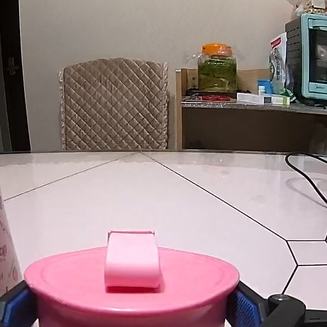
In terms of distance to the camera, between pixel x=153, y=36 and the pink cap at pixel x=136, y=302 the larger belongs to pixel x=153, y=36.
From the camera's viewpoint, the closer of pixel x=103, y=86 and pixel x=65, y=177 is pixel x=65, y=177.
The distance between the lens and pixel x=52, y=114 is 141.4cm.
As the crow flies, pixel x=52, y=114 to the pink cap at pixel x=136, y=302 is 142.9cm.
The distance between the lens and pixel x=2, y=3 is 261.4cm.
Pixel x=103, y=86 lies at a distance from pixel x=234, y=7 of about 60.4cm.
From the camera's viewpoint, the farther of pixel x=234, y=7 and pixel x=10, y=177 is pixel x=234, y=7.
